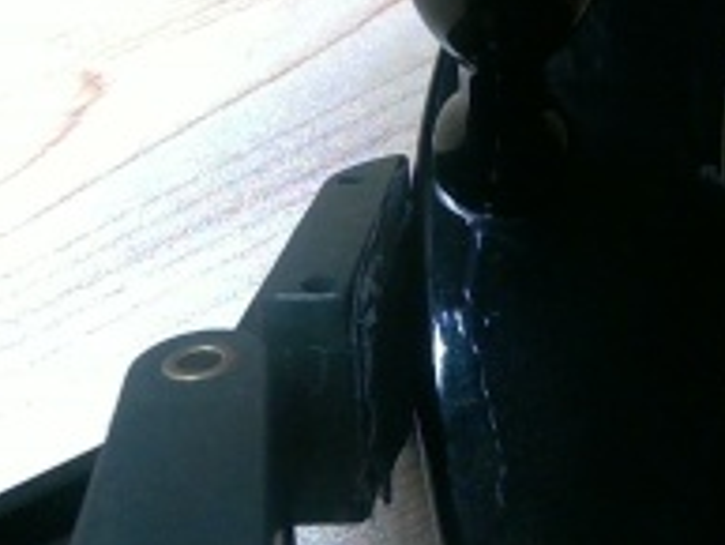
Straight-line distance, the surface at 200,430 to the surface at 73,46: 0.10 m.
The camera is separated from the surface at 200,430 by 0.07 m.
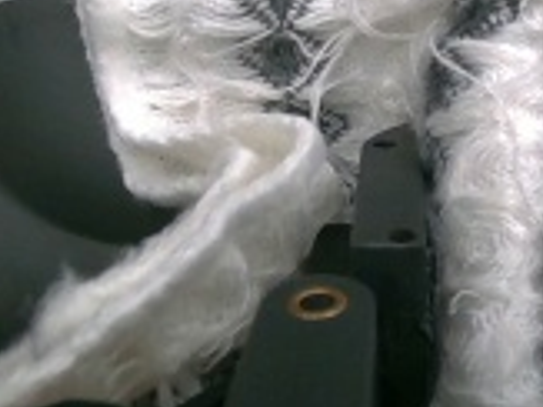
Straight-line distance, the surface at 154,91 to the surface at 194,308: 0.04 m.
The camera is separated from the surface at 338,48 by 0.11 m.
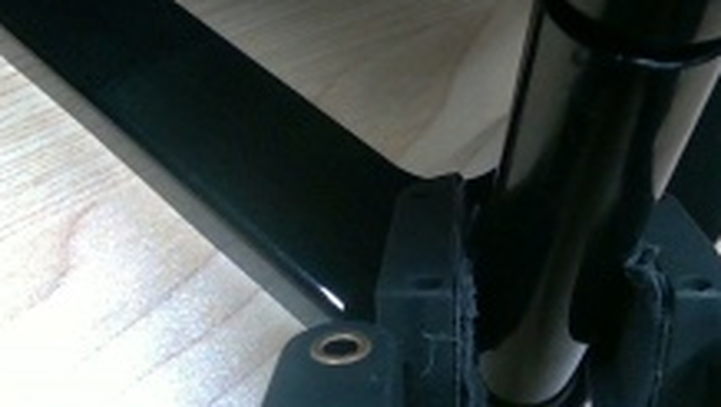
Straight-line distance, the surface at 160,44 to the surface at 299,223: 0.05 m.
The camera is separated from the surface at 160,44 by 0.14 m.
